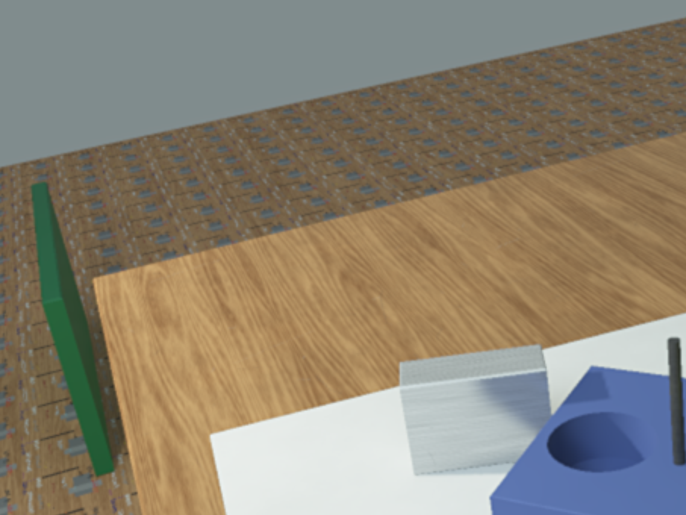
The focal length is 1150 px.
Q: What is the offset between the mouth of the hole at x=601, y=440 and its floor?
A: 2.5 centimetres.
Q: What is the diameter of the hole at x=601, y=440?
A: 4.8 centimetres.
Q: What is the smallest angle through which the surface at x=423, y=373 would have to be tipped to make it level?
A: 0°.
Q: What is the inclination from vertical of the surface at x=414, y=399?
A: 0°.
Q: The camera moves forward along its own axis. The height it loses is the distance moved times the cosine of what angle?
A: 68°.
